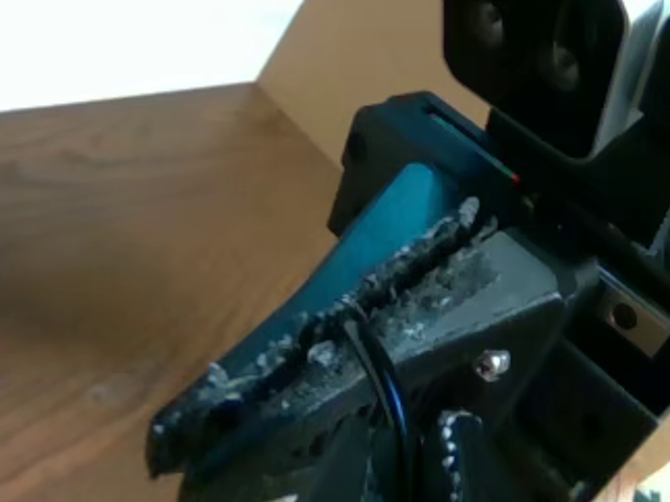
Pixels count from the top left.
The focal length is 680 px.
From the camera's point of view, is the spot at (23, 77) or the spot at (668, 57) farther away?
The spot at (23, 77), it's more distant.

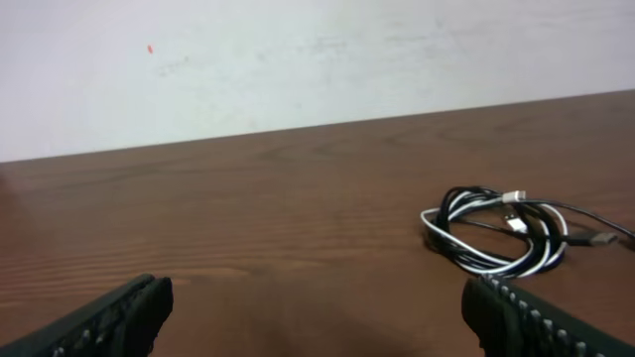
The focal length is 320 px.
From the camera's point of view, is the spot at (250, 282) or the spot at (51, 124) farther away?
The spot at (51, 124), it's more distant.

